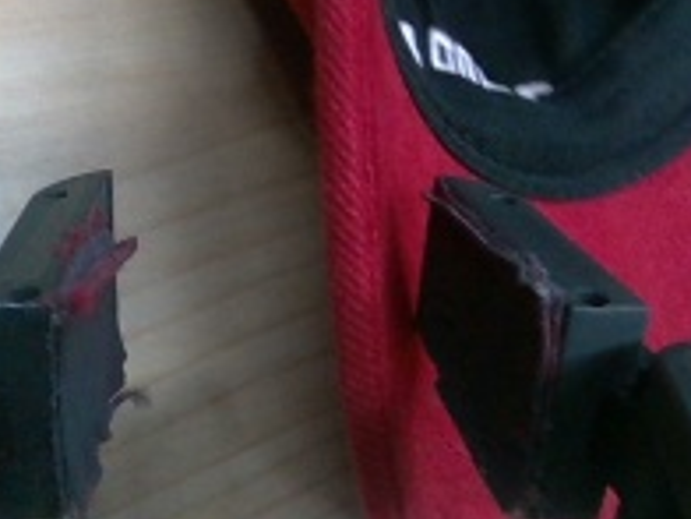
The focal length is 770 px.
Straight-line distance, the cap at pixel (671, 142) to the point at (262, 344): 0.122 m.
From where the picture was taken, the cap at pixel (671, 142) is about 0.208 m away.
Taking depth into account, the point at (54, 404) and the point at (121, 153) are 0.087 m apart.
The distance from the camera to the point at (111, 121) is 0.152 m.
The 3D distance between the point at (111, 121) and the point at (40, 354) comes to 0.091 m.
